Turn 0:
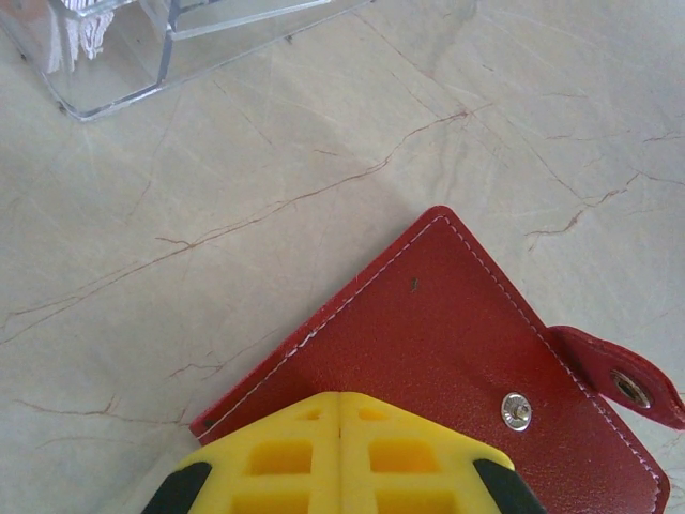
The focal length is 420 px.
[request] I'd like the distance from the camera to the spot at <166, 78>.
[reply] ~4.1 inches.
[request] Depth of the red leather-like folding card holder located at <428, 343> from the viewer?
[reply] ~4.1 inches.
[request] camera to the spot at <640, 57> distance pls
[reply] ~7.1 inches.
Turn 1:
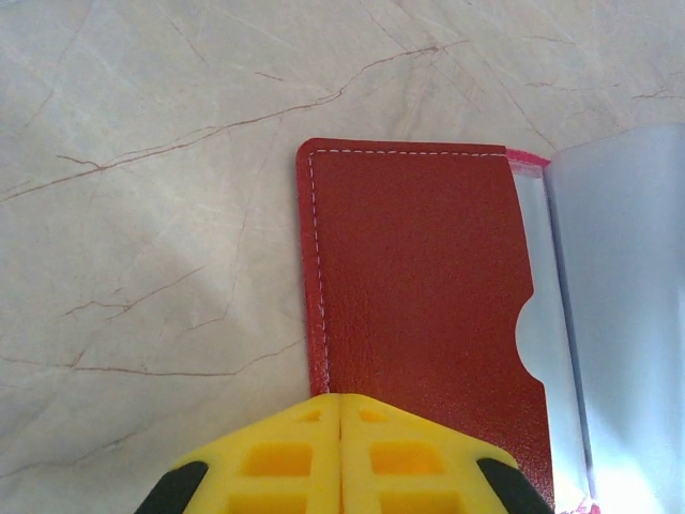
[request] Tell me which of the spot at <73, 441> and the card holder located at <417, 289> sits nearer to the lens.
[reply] The spot at <73, 441>.
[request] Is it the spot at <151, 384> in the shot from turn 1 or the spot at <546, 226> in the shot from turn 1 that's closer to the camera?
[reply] The spot at <151, 384> in the shot from turn 1.
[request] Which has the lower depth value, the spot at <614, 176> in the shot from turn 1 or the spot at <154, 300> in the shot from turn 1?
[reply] The spot at <154, 300> in the shot from turn 1.
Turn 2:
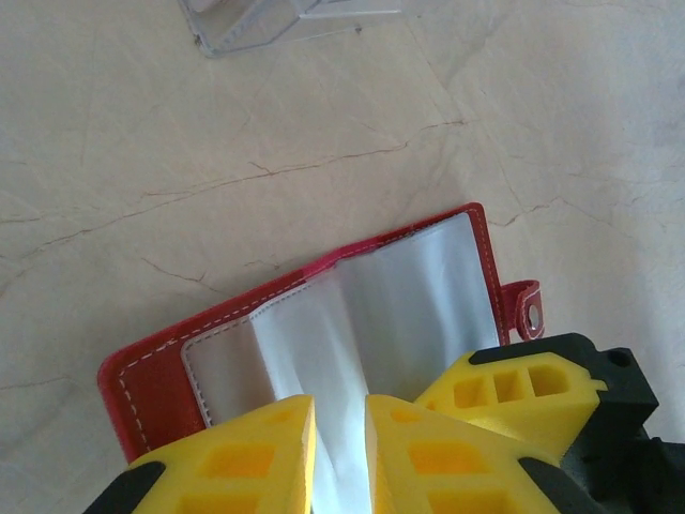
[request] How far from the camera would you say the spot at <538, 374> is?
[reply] ~5.2 inches.
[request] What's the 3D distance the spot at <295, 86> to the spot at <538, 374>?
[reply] ~4.8 inches.
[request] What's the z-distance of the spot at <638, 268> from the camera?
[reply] ~11.0 inches.
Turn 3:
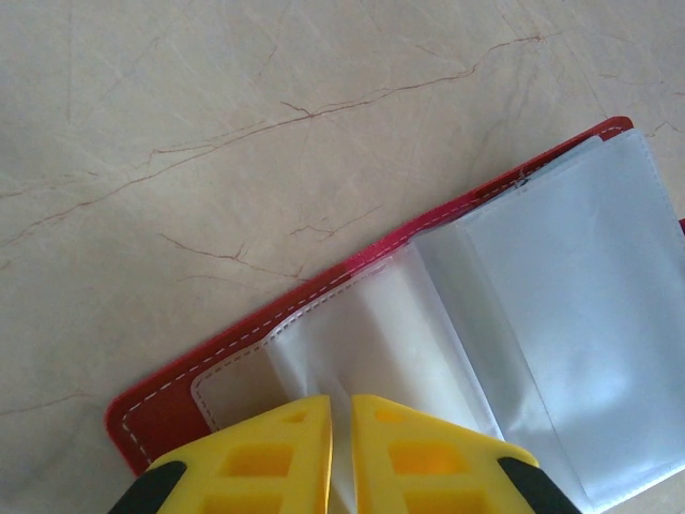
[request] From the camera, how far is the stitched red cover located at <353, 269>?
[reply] ~4.1 inches.
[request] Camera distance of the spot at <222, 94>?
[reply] ~3.7 inches.
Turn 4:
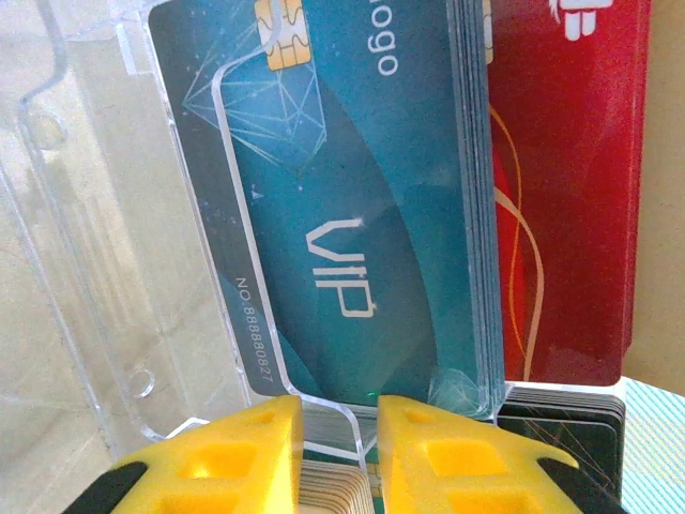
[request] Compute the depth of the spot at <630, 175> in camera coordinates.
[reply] ~3.0 inches.
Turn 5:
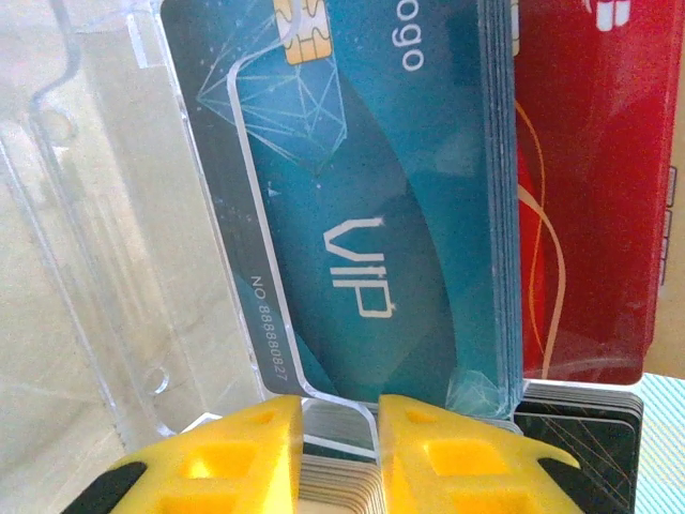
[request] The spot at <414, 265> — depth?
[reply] ~3.0 inches.
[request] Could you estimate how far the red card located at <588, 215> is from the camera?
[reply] ~3.2 inches.
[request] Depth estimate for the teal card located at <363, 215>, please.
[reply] ~3.0 inches.
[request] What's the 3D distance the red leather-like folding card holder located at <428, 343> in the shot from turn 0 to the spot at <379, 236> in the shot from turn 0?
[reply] ~1.3 inches.
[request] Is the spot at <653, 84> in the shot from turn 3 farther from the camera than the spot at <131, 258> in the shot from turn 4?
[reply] Yes.
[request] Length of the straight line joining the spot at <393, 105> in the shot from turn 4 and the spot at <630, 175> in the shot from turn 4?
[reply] ~1.9 inches.
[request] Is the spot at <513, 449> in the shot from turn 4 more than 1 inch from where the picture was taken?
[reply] Yes.
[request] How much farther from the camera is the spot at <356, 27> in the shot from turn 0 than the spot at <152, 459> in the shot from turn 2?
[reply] 2.6 inches.
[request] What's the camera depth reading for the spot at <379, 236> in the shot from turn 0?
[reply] ~4.7 inches.
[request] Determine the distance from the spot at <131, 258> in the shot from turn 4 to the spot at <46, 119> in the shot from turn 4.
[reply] ~1.4 inches.
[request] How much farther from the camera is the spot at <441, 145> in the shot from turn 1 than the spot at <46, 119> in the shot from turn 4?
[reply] 1.0 inches.
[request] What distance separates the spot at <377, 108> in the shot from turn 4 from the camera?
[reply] ~2.7 inches.
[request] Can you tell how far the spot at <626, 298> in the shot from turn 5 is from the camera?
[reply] ~3.4 inches.
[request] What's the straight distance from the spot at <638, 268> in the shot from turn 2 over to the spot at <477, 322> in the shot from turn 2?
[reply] ~7.2 inches.
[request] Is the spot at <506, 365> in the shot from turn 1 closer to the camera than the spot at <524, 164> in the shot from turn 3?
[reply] Yes.
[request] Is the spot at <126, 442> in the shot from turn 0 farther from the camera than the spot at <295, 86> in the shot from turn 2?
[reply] No.
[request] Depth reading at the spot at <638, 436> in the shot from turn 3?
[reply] ~4.2 inches.
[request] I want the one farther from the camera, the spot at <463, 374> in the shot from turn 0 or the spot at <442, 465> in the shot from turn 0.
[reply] The spot at <463, 374> in the shot from turn 0.
